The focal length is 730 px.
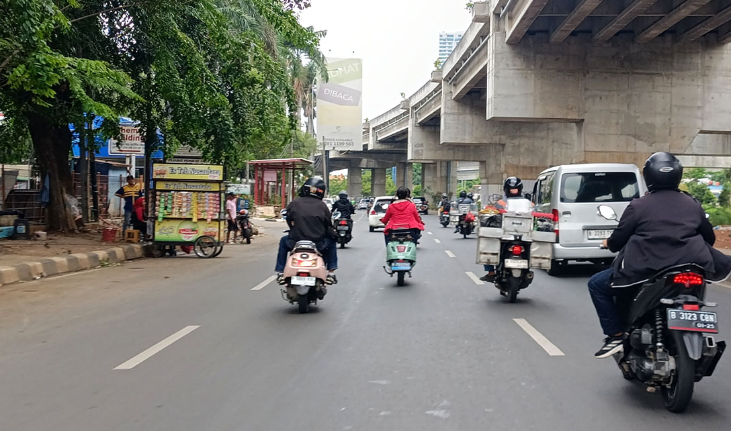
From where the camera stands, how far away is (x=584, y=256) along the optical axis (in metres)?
13.2

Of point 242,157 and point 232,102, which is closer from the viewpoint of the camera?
point 232,102

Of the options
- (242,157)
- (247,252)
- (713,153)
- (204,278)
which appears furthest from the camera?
(713,153)

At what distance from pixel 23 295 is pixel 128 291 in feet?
4.97

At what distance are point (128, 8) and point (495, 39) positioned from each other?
12.9m

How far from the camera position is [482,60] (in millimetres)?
29737

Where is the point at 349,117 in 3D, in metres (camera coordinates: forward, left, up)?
(52.34, 1.18, 7.03)

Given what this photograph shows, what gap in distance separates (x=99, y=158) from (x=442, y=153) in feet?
84.2

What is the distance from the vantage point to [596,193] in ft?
43.6

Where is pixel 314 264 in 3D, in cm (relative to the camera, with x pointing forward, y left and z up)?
(893, 62, -59)

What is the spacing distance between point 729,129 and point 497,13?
902 centimetres

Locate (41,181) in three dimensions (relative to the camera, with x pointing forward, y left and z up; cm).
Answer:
(2103, 931, 97)

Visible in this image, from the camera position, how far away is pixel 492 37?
25.2 metres

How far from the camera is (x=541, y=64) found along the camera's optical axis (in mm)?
24971

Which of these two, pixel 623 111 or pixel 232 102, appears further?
pixel 623 111

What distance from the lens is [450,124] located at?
1584 inches

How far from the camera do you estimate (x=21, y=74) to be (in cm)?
1217

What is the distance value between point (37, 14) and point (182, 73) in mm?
6778

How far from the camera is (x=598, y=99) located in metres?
25.0

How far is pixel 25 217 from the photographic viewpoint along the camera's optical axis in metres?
21.8

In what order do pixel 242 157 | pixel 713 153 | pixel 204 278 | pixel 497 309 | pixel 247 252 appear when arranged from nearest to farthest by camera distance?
pixel 497 309, pixel 204 278, pixel 247 252, pixel 242 157, pixel 713 153

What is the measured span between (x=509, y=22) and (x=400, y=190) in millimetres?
14088

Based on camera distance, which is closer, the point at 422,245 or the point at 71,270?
the point at 71,270
